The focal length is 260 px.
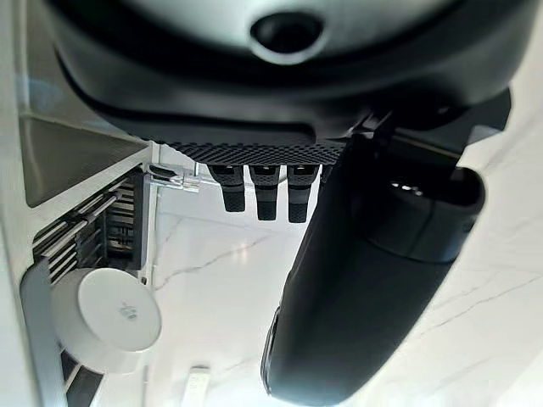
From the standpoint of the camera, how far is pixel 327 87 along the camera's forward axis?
5.2 centimetres

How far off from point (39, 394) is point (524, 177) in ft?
3.612

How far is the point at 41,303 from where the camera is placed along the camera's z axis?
20.8 centimetres

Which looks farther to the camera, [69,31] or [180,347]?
[180,347]

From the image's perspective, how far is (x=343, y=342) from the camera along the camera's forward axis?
0.235 ft

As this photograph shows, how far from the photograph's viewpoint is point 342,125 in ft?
0.200

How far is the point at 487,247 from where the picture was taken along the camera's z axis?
2.733ft

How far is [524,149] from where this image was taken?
2.348 feet

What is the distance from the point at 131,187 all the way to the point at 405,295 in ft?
1.732

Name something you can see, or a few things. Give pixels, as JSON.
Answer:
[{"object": "white disc", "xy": [106, 318]}]

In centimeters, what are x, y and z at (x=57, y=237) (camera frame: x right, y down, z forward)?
(-19.6, 2.0, 22.1)

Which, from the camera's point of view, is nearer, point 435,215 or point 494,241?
point 435,215

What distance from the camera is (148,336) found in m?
0.402

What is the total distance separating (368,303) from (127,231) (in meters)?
0.559

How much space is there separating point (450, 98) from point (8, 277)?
0.258 metres

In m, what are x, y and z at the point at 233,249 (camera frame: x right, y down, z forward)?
(-0.153, 0.106, 0.779)

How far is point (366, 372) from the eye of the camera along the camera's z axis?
7.7 cm

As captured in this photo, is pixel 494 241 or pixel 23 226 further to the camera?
pixel 494 241
